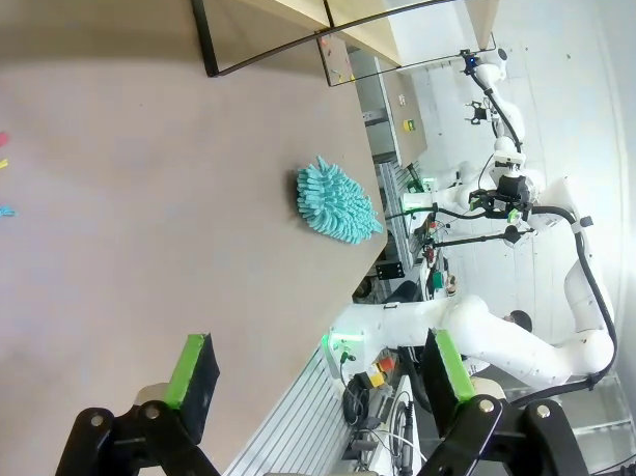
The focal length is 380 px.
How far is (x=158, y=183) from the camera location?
33.1cm

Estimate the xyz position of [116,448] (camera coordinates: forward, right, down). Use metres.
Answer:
(0.082, -0.055, 0.058)

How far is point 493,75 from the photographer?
159.4 centimetres

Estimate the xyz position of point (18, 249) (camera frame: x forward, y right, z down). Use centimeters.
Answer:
(20.1, -20.7, 0.7)

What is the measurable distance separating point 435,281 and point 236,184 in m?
1.95

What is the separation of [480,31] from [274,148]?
38.7cm

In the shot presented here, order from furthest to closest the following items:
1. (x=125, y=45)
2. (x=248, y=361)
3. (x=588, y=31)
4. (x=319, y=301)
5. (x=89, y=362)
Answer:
(x=588, y=31), (x=319, y=301), (x=248, y=361), (x=125, y=45), (x=89, y=362)

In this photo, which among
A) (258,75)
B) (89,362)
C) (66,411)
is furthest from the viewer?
(258,75)

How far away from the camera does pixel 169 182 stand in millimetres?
346

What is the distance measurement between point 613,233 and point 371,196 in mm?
3632

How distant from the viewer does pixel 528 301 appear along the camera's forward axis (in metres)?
3.35

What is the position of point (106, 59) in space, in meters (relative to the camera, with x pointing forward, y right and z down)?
(0.277, -0.191, -0.162)

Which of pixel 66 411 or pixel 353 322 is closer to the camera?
pixel 66 411

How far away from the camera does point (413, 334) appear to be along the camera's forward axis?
0.85 meters

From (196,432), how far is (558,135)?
13.103 ft

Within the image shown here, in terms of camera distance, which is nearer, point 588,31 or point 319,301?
point 319,301

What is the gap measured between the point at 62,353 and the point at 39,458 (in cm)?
8.5

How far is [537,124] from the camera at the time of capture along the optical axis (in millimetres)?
3144

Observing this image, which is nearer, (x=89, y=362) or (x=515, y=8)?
(x=89, y=362)

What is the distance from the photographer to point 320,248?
0.63 metres

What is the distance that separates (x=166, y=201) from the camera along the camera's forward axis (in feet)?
1.11

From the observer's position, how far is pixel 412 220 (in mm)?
2057

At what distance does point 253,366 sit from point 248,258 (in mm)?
131
